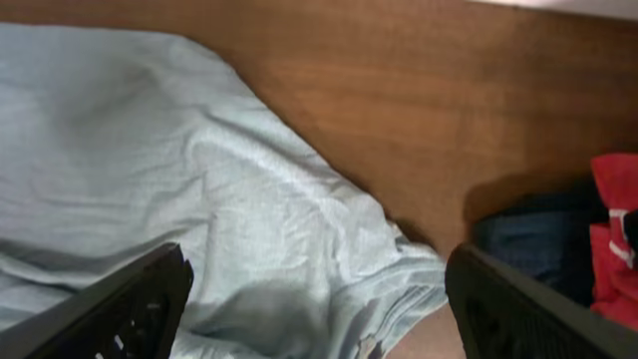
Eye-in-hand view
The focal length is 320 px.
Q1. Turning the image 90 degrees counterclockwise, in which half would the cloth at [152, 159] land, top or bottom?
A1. bottom

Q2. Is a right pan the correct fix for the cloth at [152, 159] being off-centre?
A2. no

